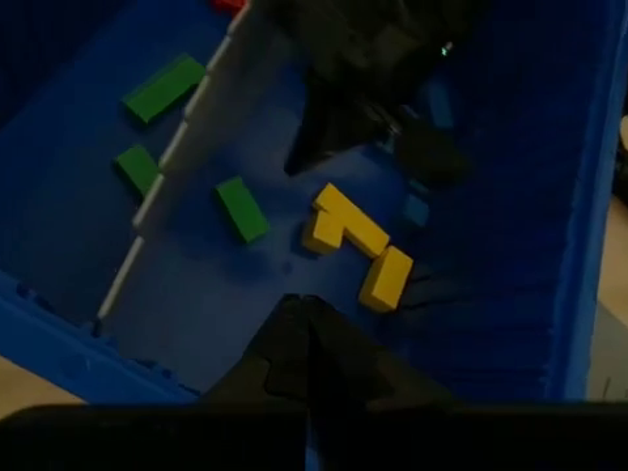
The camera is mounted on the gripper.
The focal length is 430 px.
Query: For a person standing opposite the camera and facing it, which side of the green block at (179, 76) is the yellow block at (381, 293) on from their point of view, right or left?
A) right
B) left
Result: B
Query: After rotating this photo by 180 degrees, is the green block at (179, 76) to the left or right of the yellow block at (381, 293)?
A) left
B) right
Result: B
Query: If detections are sorted by top-left-origin y in descending order, which comes first, the yellow block at (381, 293) or the green block at (179, 76)?
A) the green block
B) the yellow block
Result: B
Query: Which direction, left or right, would you tug the blue bin at (160, 292) to get it farther from the middle of the image?
A) left
B) right
Result: A
Query: If the blue bin at (160, 292) were pushed sideways toward the image's middle, would it go right or left?
A) left
B) right
Result: B
